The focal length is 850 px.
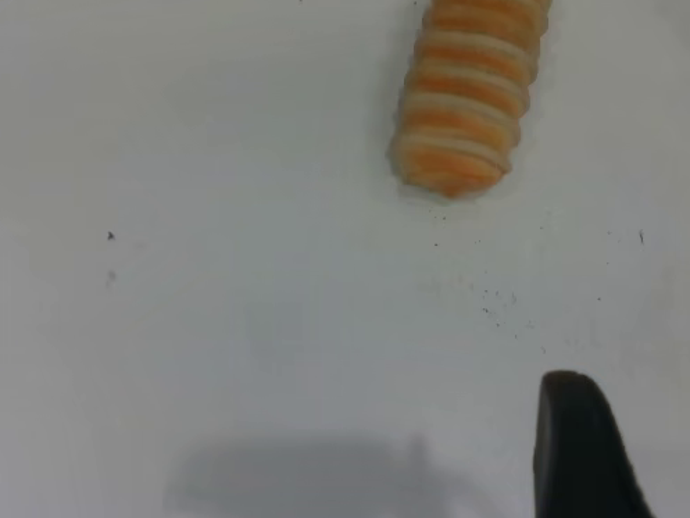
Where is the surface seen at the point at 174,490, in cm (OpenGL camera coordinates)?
(-8.0, -10.9, -41.2)

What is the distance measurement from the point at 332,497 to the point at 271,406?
5.2 centimetres

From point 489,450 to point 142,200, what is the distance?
215mm

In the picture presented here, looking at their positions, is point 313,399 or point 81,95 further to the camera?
point 81,95

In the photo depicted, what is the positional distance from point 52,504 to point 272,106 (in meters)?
0.223

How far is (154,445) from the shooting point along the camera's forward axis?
416 mm

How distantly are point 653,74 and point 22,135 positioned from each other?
336 mm

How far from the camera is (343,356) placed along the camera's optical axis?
425 mm

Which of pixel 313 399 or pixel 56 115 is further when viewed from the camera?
pixel 56 115

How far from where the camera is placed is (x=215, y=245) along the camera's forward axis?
0.438 metres

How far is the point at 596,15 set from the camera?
0.466 m

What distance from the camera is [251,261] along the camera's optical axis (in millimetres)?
436

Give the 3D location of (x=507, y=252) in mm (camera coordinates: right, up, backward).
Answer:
(84, 4, -436)

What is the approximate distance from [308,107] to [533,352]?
174 mm

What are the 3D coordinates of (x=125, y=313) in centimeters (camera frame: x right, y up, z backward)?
(-10.8, -2.7, -43.0)

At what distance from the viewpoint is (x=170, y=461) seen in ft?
1.361

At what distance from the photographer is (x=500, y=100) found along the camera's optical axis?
416 millimetres

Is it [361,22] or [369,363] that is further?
[361,22]

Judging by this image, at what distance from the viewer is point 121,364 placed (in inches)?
16.73

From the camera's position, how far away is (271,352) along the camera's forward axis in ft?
1.397

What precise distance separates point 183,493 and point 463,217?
193 mm
